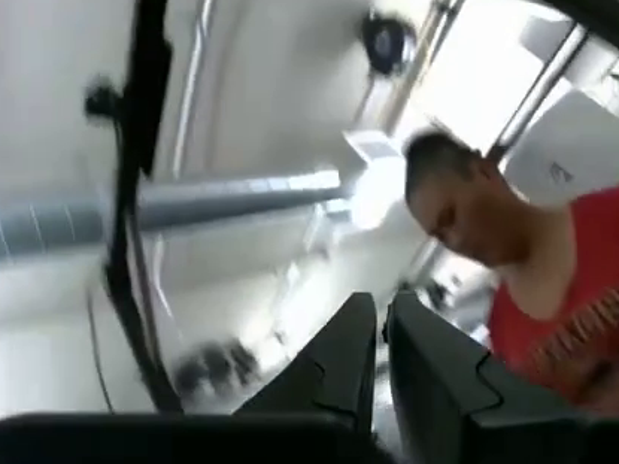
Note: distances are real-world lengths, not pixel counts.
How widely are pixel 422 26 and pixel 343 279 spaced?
6.050 ft

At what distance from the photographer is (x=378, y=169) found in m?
2.287

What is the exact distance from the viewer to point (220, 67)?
195.6cm

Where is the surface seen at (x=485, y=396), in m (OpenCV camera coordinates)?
(0.022, 0.021, 0.059)

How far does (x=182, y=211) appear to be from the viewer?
73.93 inches

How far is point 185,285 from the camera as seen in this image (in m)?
2.821

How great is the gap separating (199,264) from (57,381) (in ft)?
3.826

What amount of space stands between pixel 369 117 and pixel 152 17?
1917mm

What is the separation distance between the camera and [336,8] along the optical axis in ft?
6.575

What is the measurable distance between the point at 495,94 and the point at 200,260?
1786 millimetres

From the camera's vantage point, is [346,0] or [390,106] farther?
[390,106]

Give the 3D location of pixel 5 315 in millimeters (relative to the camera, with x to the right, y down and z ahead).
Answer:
(-1490, 410, 2464)

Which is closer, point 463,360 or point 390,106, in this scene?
point 463,360

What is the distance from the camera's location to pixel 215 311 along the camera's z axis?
3088 millimetres

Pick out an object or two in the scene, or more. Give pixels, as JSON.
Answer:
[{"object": "red shirt", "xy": [592, 314]}]

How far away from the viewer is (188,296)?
289.5 centimetres

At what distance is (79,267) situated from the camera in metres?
2.474

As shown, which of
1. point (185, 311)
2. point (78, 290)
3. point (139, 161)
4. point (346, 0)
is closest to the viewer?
point (139, 161)
